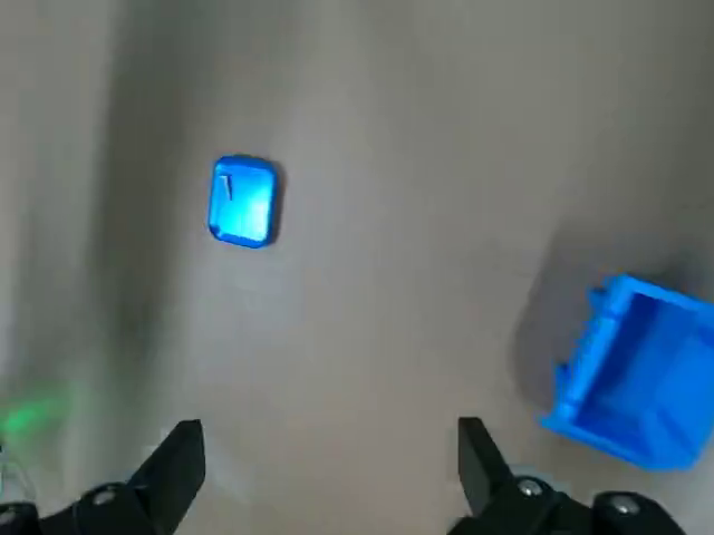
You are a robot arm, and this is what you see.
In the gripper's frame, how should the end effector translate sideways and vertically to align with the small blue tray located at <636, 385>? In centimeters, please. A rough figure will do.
right: 29 centimeters / down: 9 centimeters
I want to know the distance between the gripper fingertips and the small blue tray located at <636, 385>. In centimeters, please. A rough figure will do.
41 centimeters
